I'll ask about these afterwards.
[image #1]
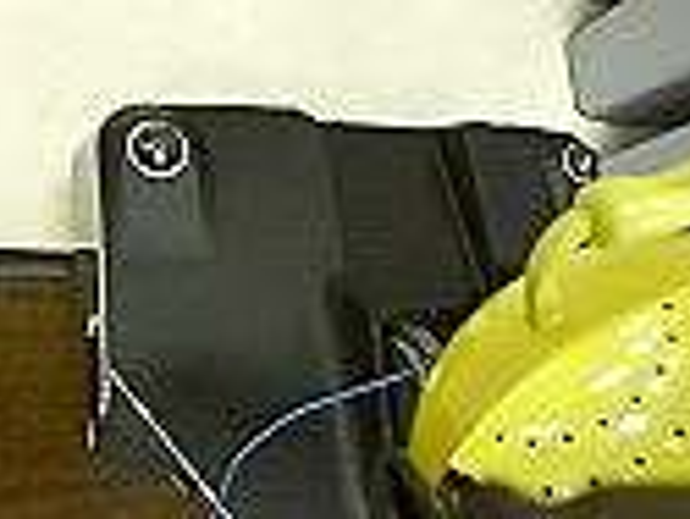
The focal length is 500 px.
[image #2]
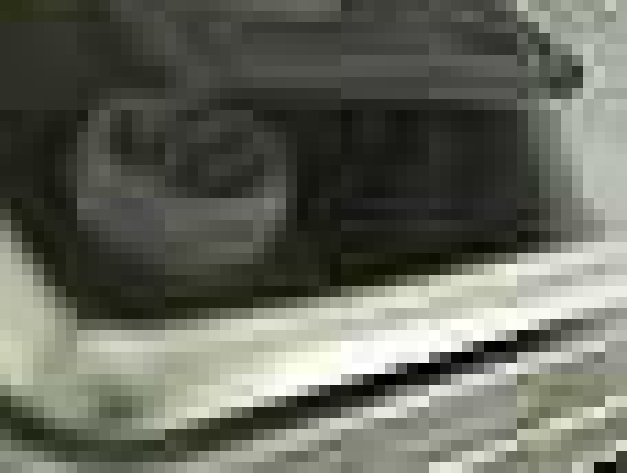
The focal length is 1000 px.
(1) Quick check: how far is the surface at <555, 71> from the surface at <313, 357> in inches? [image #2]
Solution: 9.2 inches
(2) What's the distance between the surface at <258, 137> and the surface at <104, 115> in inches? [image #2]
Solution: 1.4 inches
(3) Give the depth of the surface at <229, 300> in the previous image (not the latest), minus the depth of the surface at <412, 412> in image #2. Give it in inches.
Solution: 8.6 inches
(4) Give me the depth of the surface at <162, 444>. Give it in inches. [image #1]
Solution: 16.1 inches
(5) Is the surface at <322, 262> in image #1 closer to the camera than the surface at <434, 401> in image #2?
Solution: no
